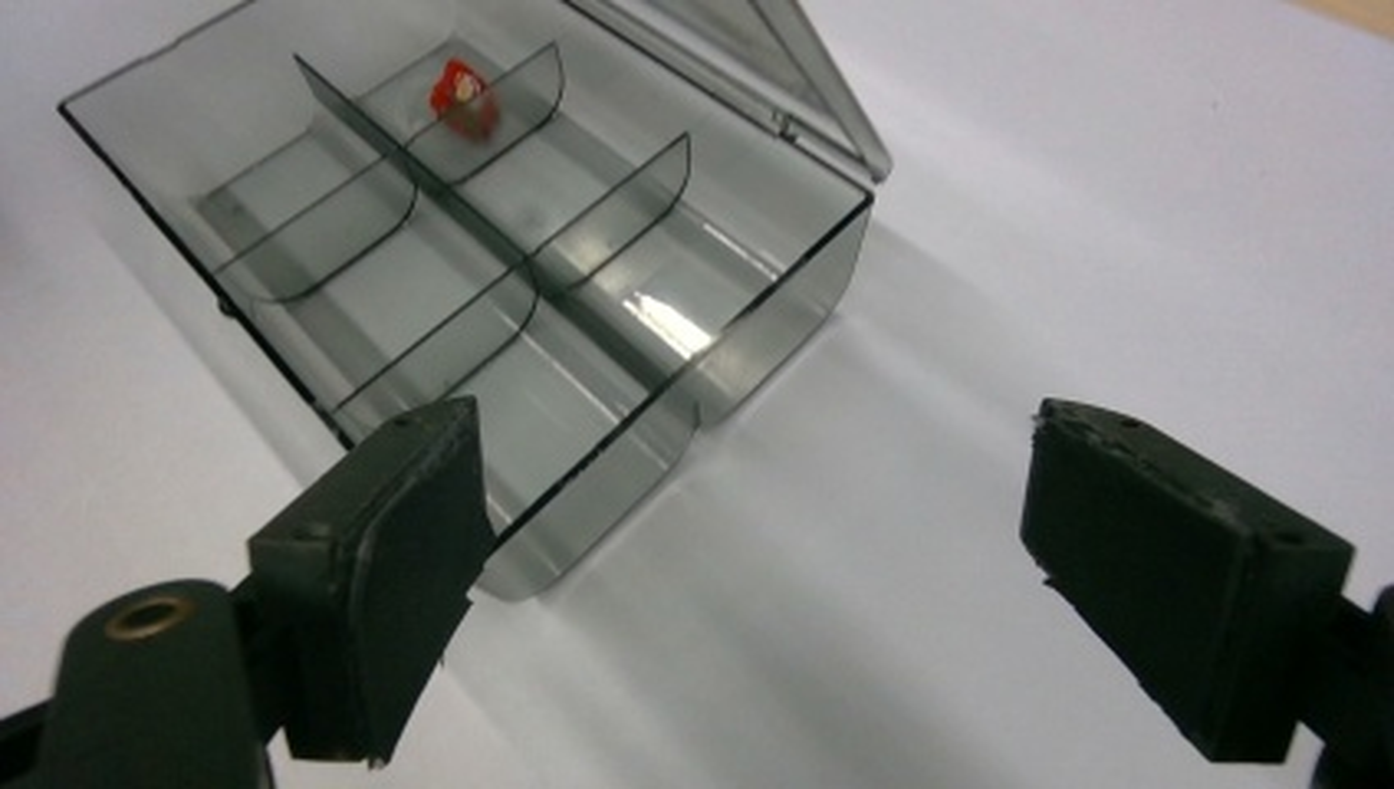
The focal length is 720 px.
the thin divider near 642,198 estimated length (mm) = 56
